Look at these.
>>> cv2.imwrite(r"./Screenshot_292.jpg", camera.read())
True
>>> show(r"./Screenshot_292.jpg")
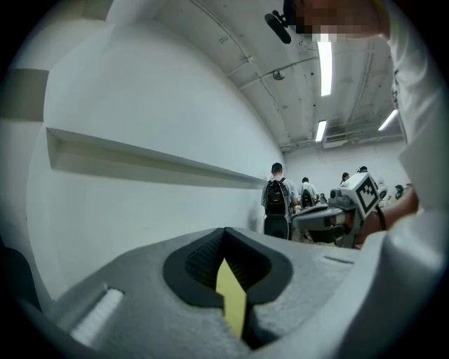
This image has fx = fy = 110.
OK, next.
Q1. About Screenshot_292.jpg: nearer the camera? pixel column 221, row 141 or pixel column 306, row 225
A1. pixel column 306, row 225

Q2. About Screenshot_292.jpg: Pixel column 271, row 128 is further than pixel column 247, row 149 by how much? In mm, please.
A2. 1355 millimetres

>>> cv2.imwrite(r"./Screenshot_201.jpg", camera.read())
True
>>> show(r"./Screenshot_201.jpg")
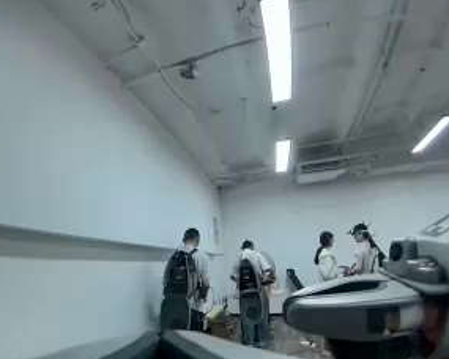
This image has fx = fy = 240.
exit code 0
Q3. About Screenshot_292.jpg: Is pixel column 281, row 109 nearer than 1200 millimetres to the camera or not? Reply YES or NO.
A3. NO

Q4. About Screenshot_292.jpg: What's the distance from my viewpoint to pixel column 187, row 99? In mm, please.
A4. 680 millimetres

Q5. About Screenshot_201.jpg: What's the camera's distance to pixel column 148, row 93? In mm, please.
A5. 2498 millimetres

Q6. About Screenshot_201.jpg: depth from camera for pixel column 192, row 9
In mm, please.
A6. 1875 millimetres

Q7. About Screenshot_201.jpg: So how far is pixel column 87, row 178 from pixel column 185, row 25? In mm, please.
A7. 1602 millimetres

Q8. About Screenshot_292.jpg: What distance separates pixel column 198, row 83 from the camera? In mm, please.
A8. 789 millimetres

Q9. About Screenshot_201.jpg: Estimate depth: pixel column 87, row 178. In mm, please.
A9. 1445 millimetres

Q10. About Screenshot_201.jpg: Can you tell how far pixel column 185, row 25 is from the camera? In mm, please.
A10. 2000 millimetres

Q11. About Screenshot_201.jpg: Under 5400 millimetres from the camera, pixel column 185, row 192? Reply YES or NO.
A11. YES

